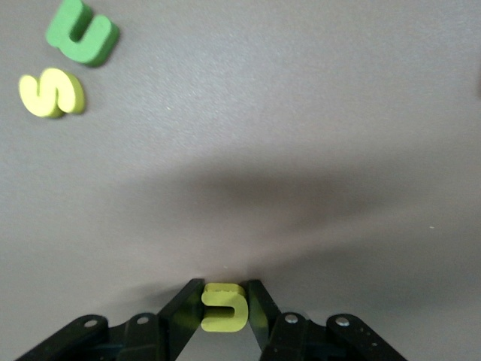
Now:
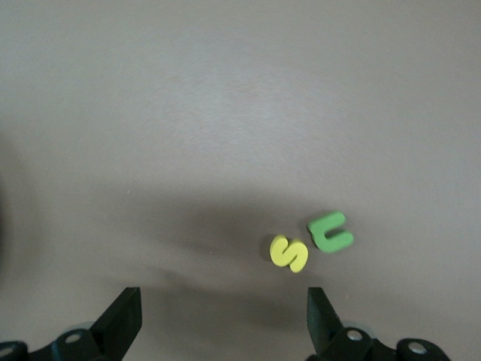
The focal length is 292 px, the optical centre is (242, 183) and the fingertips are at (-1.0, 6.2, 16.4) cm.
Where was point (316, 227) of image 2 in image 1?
[54, 33]
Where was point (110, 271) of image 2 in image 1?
out of view
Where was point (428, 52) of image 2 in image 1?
out of view
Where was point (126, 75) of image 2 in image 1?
out of view
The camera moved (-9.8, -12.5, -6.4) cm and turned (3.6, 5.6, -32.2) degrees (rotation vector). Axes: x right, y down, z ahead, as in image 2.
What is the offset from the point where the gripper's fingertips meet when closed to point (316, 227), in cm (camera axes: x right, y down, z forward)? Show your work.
Same point in image 1: (54, 33)
Lens distortion: small
Without the rotation = (54, 33) rotated by (-3.6, -5.6, 32.2) degrees = (130, -37)
Shift in y = -37 - 227 = -264 px
Pixels from centre = -37 - 183 = -220 px
Depth = (focal length × move down - pixels from centre × move ahead) / shift = (292 × (-12.5) - (-220) × (-6.4)) / (-264) = (-3650 - 1408) / (-264) = -5058 / (-264) = 19.2 cm
Right of the camera = (x - centre x) × depth / focal length = (316 - 242) × 19.2 / 292 = 4.9 cm
Down from the camera = (y - centre y) × depth / focal length = (227 - 183) × 19.2 / 292 = 2.9 cm
From the fingertips = (right, down, depth) - fingertips = (4.9, 2.9, 19.2) - (-1.0, 6.2, 16.4) = (5.9, -3.3, 2.8) cm
Would closing now pinch that exact spot? no
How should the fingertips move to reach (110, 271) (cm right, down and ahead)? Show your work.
Same point in image 1: out of view, so can't triangulate
Depth ≈ 19.8 cm
Right of the camera = (x - centre x) × depth / focal length = (110 - 242) × 19.8 / 292 = -9.0 cm
Down from the camera = (y - centre y) × depth / focal length = (271 - 183) × 19.8 / 292 = 6.0 cm
From the fingertips = (right, down, depth) - fingertips = (-9.0, 6.0, 19.8) - (-1.0, 6.2, 16.4) = (-8.0, -0.2, 3.4) cm
Would closing now pinch that exact spot? no
